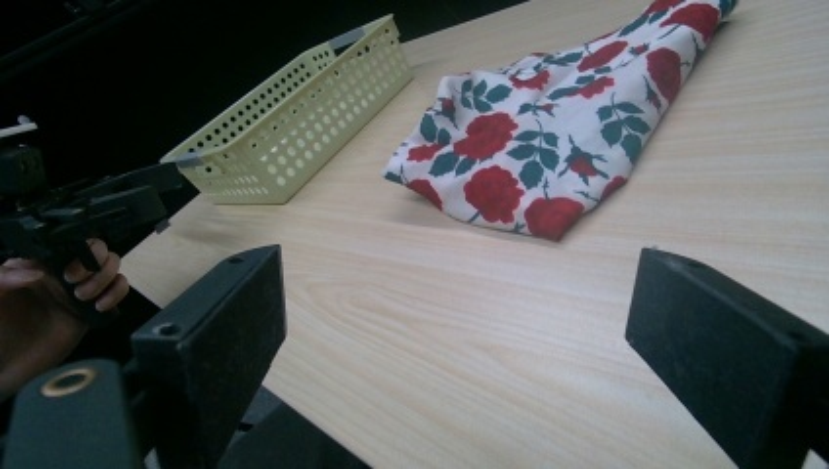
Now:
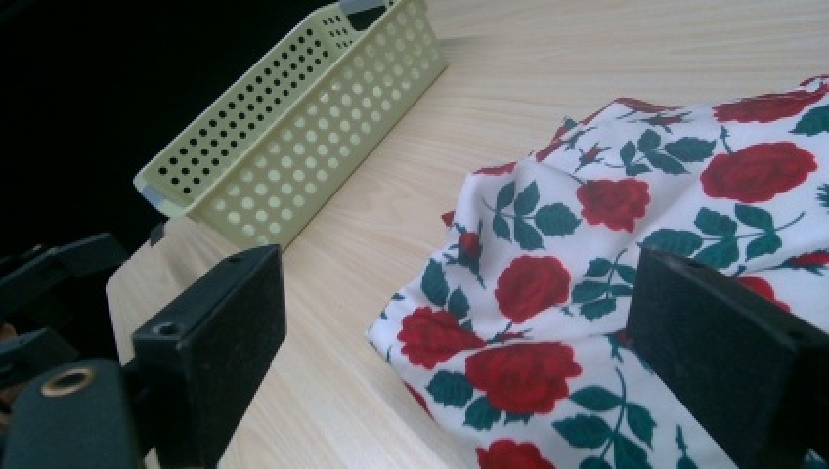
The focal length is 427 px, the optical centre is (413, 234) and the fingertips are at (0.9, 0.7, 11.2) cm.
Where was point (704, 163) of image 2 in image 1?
[578, 62]
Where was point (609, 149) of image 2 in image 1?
[526, 69]
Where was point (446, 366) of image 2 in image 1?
[441, 151]
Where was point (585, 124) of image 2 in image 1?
[511, 65]
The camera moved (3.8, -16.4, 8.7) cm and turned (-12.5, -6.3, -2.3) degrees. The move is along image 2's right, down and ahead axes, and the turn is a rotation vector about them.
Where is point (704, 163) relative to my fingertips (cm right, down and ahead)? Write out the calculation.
Match in image 1: (578, 62)
Lens distortion: small
Without the rotation = (578, 62) rotated by (12.5, 6.3, 2.3) degrees = (671, -64)
Parallax in y = -64 - 163 = -227 px
Pixels from centre = -64 - 234 = -298 px
Depth = (focal length × move down - pixels from centre × move ahead) / parallax = (427 × (-16.4) - (-298) × 8.7) / (-227) = (-7002.8 - (-2592.6)) / (-227) = -4410.2 / (-227) = 19.4 cm
Right of the camera ≈ 13.4 cm
Down from the camera ≈ -3.3 cm
From the fingertips = (right, down, depth) - fingertips = (13.4, -3.3, 19.4) - (0.9, 0.7, 11.2) = (12.5, -4.0, 8.2) cm
Would the fingertips close on that exact spot? no
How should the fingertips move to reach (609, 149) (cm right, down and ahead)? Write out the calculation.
Match in image 1: (526, 69)
Lens distortion: small
Without the rotation = (526, 69) rotated by (12.5, 6.3, 2.3) degrees = (605, -53)
Parallax in y = -53 - 149 = -202 px
Pixels from centre = -53 - 234 = -287 px
Depth = (focal length × move down - pixels from centre × move ahead) / parallax = (427 × (-16.4) - (-287) × 8.7) / (-202) = (-7002.8 - (-2496.9)) / (-202) = -4505.9 / (-202) = 22.3 cm
Right of the camera = (x - centre x) × depth / focal length = (609 - 413) × 22.3 / 427 = 10.2 cm
Down from the camera = (y - centre y) × depth / focal length = (149 - 234) × 22.3 / 427 = -4.4 cm
From the fingertips = (right, down, depth) - fingertips = (10.2, -4.4, 22.3) - (0.9, 0.7, 11.2) = (9.3, -5.1, 11.1) cm
Would the fingertips close on that exact spot? no
